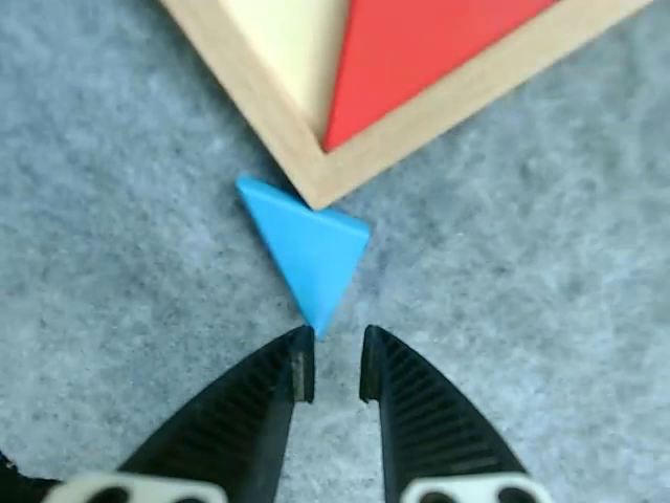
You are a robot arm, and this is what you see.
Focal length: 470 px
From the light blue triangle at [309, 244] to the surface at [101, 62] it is 2.5 in.
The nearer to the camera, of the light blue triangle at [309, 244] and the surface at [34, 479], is the light blue triangle at [309, 244].
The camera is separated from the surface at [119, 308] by 5.3 in.
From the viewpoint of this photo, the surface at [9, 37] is 4.1 in away.
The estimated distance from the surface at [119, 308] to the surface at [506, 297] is 4.3 in.
